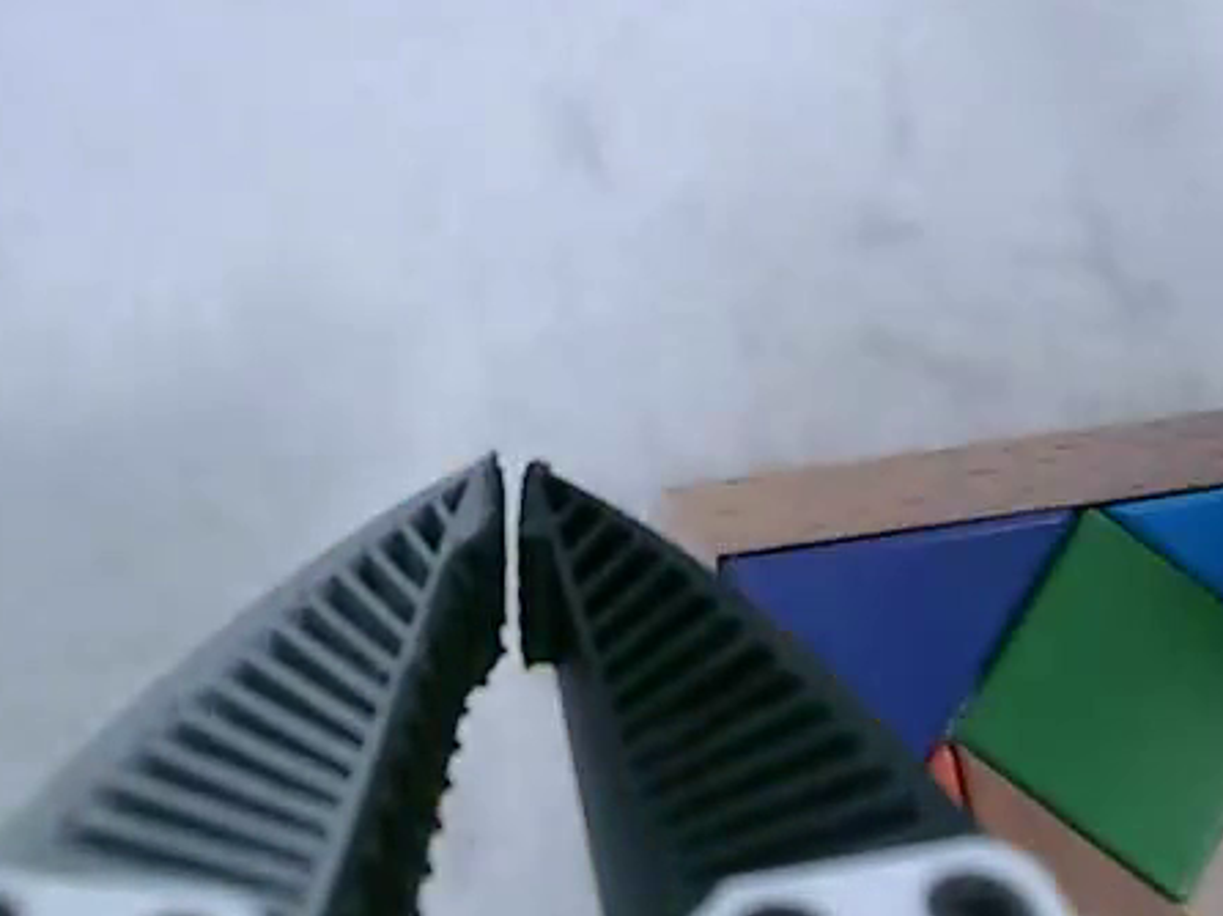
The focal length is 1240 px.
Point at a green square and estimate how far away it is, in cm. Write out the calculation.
Location: (1136, 703)
Endpoints: (1059, 812), (1214, 596)
Apparent span = √((1214 − 1059)² + (812 − 596)²) = 266 px
Real span ≈ 3.5 cm
Depth = focal length × real span / apparent span = 1240 × 3.5 / 266 = 16.3 cm
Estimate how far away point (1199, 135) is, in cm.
18.6
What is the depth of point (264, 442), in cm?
16.2
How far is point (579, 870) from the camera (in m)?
0.153
